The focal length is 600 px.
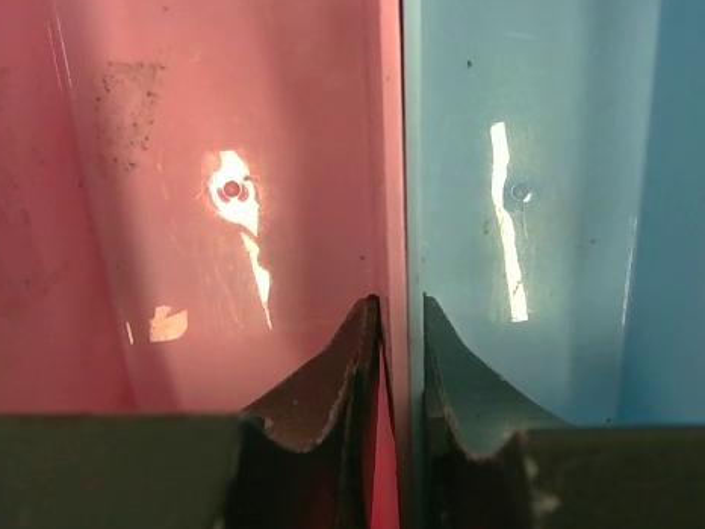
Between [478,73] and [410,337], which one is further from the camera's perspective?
[478,73]

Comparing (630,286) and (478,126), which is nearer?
(478,126)

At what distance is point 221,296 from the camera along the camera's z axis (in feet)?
0.723

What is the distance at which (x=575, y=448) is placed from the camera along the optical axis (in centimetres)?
3.3

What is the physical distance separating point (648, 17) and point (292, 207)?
0.465ft

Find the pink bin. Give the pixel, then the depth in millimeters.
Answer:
(136, 98), 195 millimeters

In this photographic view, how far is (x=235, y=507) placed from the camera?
3.9cm

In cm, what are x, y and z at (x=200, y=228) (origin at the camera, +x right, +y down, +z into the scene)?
(-5.2, -1.3, 21.1)

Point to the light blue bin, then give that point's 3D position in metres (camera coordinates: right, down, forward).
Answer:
(590, 98), at (0.085, -0.059, 0.202)

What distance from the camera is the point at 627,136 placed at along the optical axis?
20.7cm

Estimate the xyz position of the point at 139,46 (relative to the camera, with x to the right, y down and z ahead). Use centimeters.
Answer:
(-6.7, -6.9, 19.0)

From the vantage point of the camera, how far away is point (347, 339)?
0.114m

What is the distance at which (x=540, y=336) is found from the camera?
22.2 centimetres

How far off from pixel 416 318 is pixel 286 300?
11.8 centimetres

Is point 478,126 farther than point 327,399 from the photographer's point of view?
Yes

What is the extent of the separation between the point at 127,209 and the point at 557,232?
0.152 meters

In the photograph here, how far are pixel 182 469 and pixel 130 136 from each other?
0.184 m

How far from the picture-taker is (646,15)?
0.640ft

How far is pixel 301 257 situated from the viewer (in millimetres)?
215
